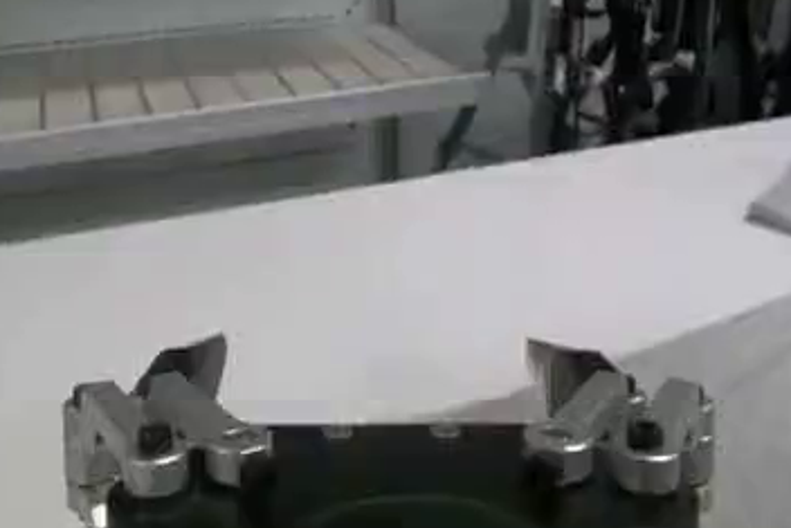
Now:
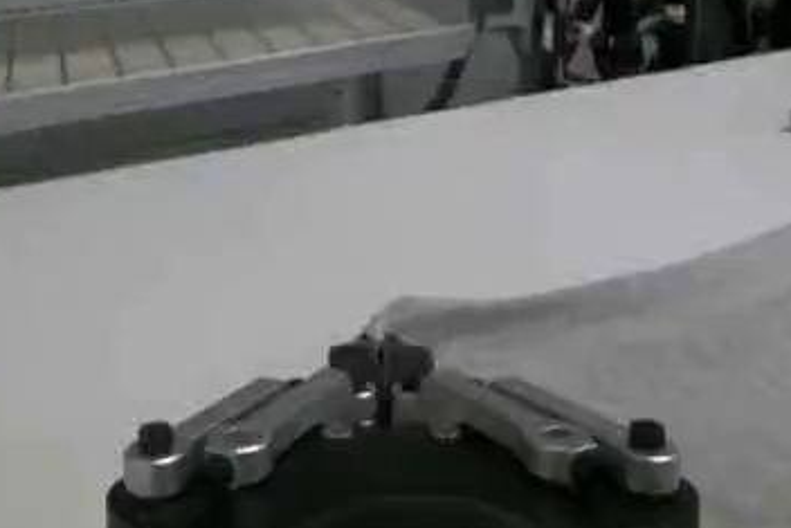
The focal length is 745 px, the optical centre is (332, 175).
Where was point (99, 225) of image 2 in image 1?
[133, 278]
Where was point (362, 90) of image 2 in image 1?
[379, 126]
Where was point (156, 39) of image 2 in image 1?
[182, 77]
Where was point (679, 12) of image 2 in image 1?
[689, 58]
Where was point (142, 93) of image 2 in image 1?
[168, 131]
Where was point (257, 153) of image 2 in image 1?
[278, 210]
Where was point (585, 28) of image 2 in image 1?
[597, 72]
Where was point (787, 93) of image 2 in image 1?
[780, 162]
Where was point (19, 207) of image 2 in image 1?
[59, 257]
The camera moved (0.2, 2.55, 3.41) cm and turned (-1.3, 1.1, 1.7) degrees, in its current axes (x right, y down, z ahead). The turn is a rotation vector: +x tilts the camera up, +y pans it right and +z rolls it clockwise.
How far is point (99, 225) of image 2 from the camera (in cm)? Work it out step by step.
Match in image 1: (133, 278)
Lens distortion: small
With the camera's turn undone = (133, 278) rotated by (1.3, -1.1, -1.7) degrees = (121, 267)
Disparity in y = 267 - 225 = 42 px
Pixels from centre = 267 - 175 = 92 px
Depth = (focal length · move down - pixels from centre · move ahead) / disparity = (745 · 2.55 - 92 · 3.41) / 42 = (1899.75 - 313.72) / 42 = 1586.03 / 42 = 37.8 cm
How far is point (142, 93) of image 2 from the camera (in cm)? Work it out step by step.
Match in image 1: (168, 131)
Lens distortion: small
With the camera's turn undone = (168, 131) rotated by (1.3, -1.1, -1.7) degrees = (151, 119)
Disparity in y = 119 - 93 = 26 px
Pixels from centre = 119 - 175 = -56 px
Depth = (focal length · move down - pixels from centre · move ahead) / disparity = (745 · 2.55 - (-56) · 3.41) / 26 = (1899.75 - (-190.96)) / 26 = 2090.71 / 26 = 80.4 cm
